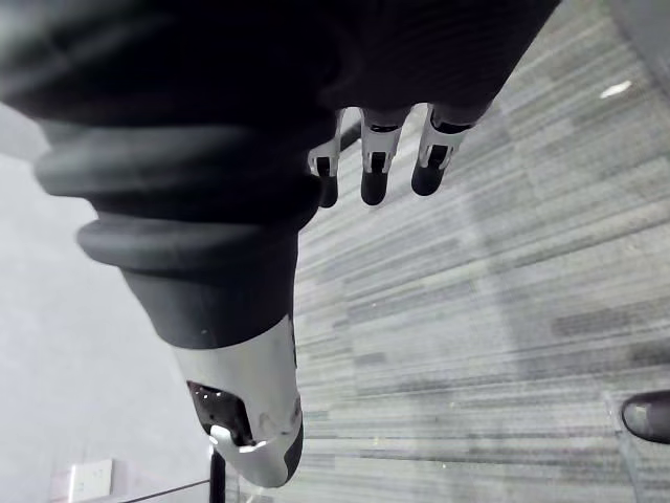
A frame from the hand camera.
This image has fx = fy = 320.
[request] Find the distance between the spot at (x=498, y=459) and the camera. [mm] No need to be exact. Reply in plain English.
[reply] Measured from the camera, the spot at (x=498, y=459) is 561 mm away.
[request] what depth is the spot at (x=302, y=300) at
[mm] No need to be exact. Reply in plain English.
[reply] The distance from the camera to the spot at (x=302, y=300) is 1023 mm.
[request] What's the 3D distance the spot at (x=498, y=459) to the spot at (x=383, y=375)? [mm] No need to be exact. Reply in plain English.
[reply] The 3D distance between the spot at (x=498, y=459) and the spot at (x=383, y=375) comes to 268 mm.
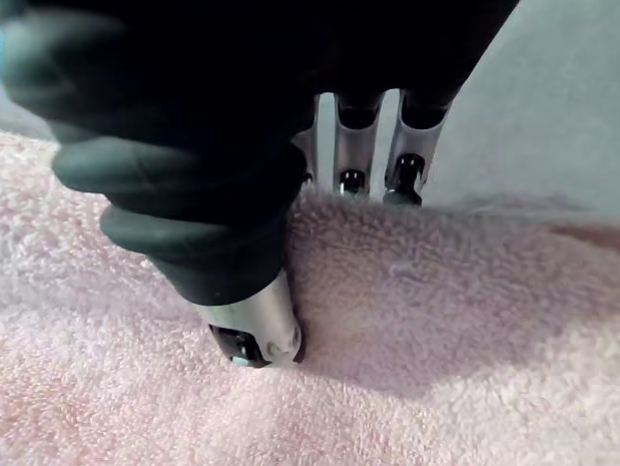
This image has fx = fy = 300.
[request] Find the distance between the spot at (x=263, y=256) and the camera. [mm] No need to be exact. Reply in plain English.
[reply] Measured from the camera, the spot at (x=263, y=256) is 67 mm away.
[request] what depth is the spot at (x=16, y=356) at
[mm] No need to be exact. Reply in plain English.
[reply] The distance from the camera to the spot at (x=16, y=356) is 109 mm.
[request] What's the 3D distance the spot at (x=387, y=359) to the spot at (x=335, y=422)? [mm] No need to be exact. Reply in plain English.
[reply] The 3D distance between the spot at (x=387, y=359) and the spot at (x=335, y=422) comes to 32 mm.
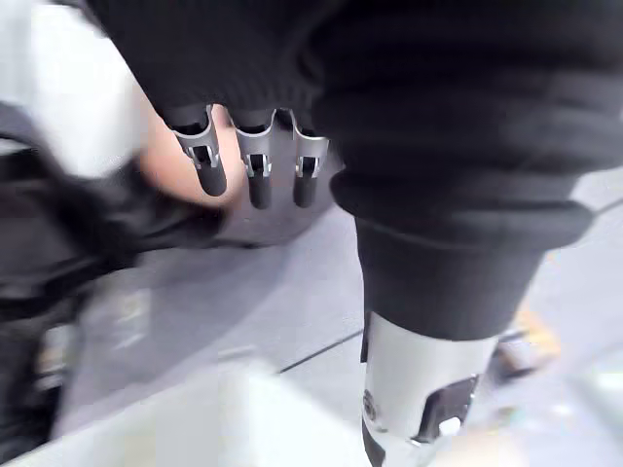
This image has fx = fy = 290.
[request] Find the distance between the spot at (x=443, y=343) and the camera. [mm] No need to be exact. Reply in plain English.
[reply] Measured from the camera, the spot at (x=443, y=343) is 79 mm away.
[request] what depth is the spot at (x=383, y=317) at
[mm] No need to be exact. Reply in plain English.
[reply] The distance from the camera to the spot at (x=383, y=317) is 85 mm.
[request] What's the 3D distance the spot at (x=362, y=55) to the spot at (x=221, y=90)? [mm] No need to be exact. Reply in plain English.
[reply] The 3D distance between the spot at (x=362, y=55) and the spot at (x=221, y=90) comes to 43 mm.
